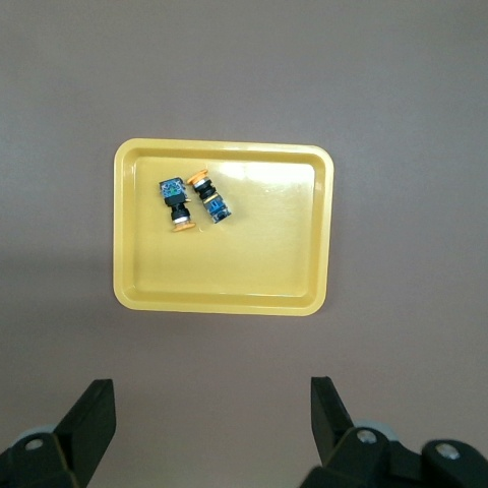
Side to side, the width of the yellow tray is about 33.1 cm.
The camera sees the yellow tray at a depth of 63.8 cm.
